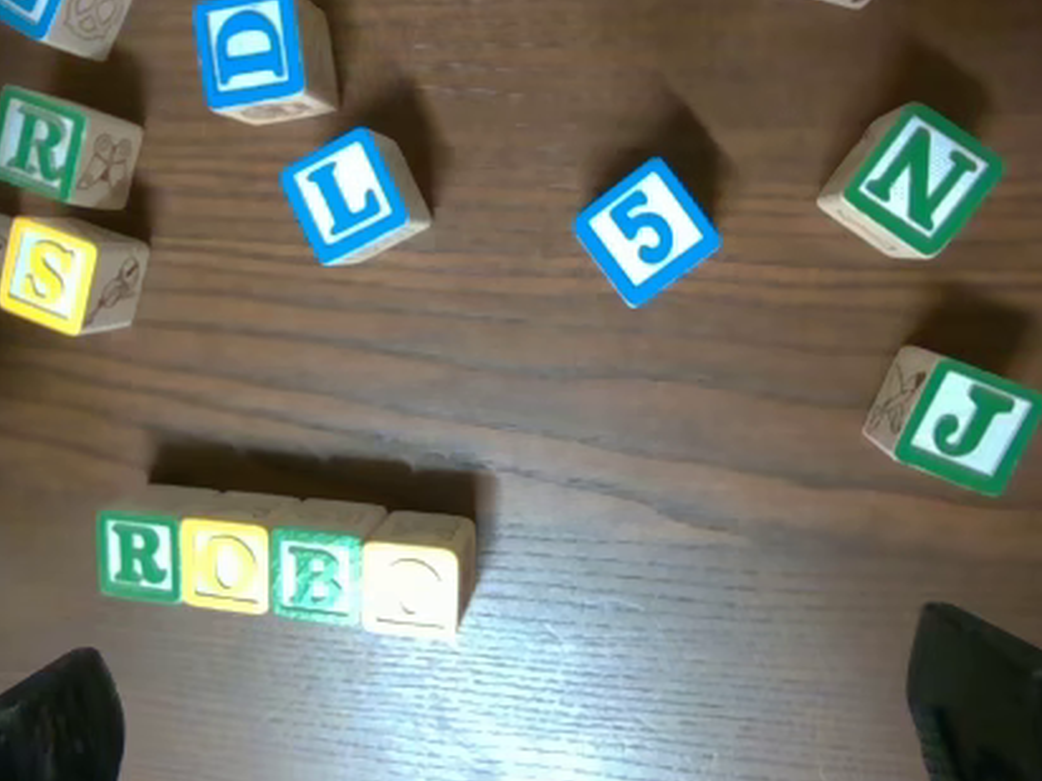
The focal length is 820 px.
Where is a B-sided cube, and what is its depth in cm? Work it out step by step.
Position in the image: (261, 36)
Endpoints: (201, 66), (329, 45)
Size in the image = sqrt((329 - 201)**2 + (66 - 45)**2) = 130 px
Actual size ~ 3.8 cm
Depth = focal length * actual size / size in the image = 820 * 3.8 / 130 = 24.0 cm
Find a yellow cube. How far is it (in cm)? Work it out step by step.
Position in the image: (77, 269)
Endpoints: (58, 329), (84, 224)
Size in the image = sqrt((84 - 58)**2 + (329 - 224)**2) = 108 px
Actual size ~ 3.4 cm
Depth = focal length * actual size / size in the image = 820 * 3.4 / 108 = 25.8 cm
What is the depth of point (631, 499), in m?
0.27
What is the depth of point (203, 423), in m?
0.29
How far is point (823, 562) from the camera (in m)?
0.26
